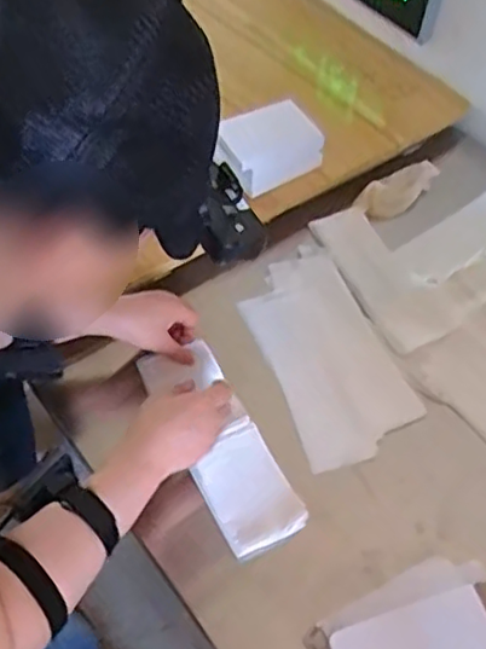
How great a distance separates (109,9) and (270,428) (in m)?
0.549

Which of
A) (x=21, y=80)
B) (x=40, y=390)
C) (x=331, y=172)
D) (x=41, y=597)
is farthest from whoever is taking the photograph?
(x=331, y=172)

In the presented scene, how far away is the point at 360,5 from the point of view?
1279mm

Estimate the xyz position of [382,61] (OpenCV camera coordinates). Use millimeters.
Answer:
(235, -443, 1246)

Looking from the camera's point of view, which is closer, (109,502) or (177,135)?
(177,135)

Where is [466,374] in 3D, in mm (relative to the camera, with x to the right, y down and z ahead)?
(272, 61, 897)

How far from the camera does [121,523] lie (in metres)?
0.681

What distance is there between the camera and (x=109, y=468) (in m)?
0.701

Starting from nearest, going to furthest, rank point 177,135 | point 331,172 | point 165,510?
point 177,135 → point 165,510 → point 331,172

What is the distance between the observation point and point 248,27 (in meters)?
1.294

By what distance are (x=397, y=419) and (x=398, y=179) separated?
1.333 ft

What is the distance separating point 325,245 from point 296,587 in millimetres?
477

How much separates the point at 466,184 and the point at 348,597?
0.691 meters

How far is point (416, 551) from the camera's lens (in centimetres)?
77.8

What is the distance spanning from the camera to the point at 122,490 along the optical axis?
2.279 ft

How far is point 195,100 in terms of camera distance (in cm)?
44.5

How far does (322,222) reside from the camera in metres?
1.064

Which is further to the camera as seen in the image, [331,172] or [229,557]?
[331,172]

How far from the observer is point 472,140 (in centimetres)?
119.6

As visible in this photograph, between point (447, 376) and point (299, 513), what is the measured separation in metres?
0.266

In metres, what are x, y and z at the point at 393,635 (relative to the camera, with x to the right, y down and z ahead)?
(0.144, 0.298, 0.702)

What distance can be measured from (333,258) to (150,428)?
1.321 feet
